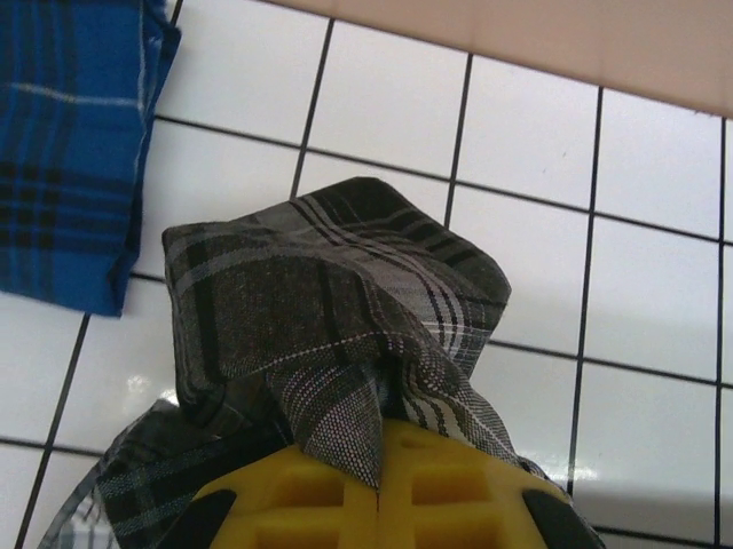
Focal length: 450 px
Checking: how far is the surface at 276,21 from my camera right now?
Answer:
approximately 11.9 inches
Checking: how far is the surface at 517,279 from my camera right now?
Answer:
approximately 11.6 inches
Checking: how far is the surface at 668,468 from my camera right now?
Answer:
approximately 11.2 inches
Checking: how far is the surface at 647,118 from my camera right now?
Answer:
approximately 12.9 inches
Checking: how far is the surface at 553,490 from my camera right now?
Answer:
approximately 2.5 inches
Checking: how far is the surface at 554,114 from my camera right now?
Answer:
approximately 12.5 inches
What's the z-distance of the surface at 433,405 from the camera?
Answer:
approximately 3.4 inches
